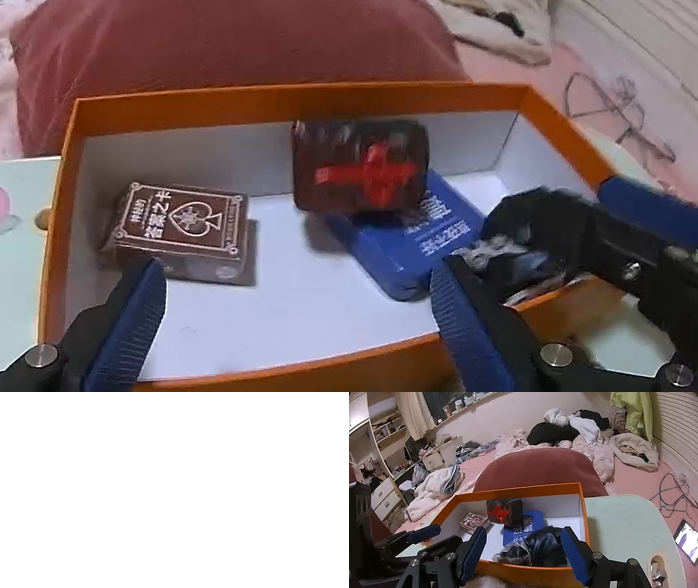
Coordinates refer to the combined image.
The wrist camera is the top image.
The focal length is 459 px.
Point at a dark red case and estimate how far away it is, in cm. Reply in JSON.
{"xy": [360, 166], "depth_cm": 19.2}
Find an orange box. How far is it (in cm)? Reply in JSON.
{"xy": [270, 371], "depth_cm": 9.8}
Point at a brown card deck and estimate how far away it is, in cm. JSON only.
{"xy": [180, 233], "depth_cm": 18.8}
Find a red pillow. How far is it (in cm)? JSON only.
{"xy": [225, 32], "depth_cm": 27.7}
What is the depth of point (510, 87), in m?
0.236
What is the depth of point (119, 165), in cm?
19.6
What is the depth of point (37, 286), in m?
0.176
